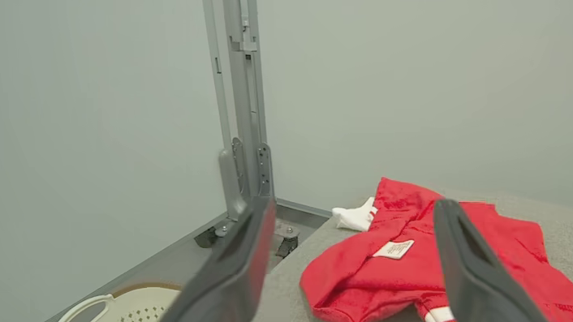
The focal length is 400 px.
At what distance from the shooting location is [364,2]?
0.797 meters

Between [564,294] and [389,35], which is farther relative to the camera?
[389,35]

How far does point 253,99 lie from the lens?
102.7 centimetres

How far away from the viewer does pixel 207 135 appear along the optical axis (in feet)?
3.130

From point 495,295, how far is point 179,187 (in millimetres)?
896

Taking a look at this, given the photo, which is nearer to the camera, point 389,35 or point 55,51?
point 55,51

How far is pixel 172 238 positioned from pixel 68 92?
14.94 inches

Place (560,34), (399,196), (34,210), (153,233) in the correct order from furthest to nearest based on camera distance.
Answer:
(153,233) → (34,210) → (560,34) → (399,196)

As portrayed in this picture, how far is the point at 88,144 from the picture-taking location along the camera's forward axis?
0.742 metres

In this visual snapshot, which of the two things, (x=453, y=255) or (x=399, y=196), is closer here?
(x=453, y=255)

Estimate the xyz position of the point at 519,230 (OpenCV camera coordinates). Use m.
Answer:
(0.218, 0.065, 0.341)

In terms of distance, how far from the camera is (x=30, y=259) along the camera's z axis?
694 millimetres

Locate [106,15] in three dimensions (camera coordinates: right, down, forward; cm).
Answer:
(-30.0, -24.6, 72.5)

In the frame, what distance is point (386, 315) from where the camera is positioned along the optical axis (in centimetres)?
27.3

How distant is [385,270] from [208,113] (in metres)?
0.714

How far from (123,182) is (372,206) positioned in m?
0.551

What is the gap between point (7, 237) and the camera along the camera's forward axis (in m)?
0.663

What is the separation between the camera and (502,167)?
73.5cm

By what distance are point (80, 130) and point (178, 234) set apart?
325 mm

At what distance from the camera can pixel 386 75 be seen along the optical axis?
818 mm

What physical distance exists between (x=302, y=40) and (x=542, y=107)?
20.32 inches

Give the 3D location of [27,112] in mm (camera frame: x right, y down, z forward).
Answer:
(-393, -73, 658)

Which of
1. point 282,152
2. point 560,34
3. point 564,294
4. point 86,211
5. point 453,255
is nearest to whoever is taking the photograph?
point 453,255
